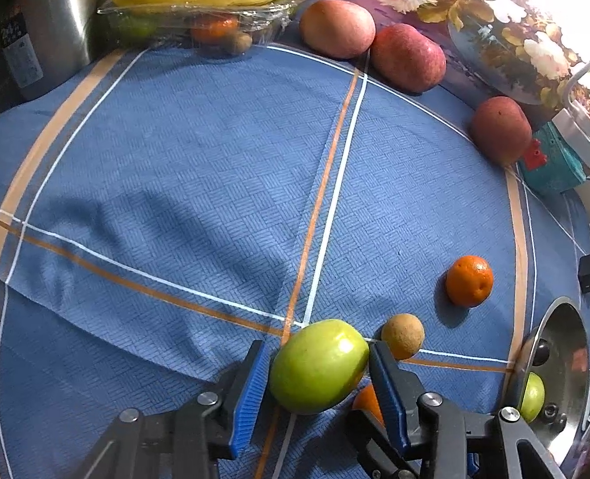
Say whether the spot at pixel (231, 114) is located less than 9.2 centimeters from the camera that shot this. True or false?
false
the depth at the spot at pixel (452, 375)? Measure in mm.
153 millimeters
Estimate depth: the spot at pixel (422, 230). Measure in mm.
182 millimeters
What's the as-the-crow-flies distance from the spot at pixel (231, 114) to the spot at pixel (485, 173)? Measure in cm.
24.8 centimeters
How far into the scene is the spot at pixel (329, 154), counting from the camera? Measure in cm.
18.3 centimeters
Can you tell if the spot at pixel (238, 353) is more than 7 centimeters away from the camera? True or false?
true
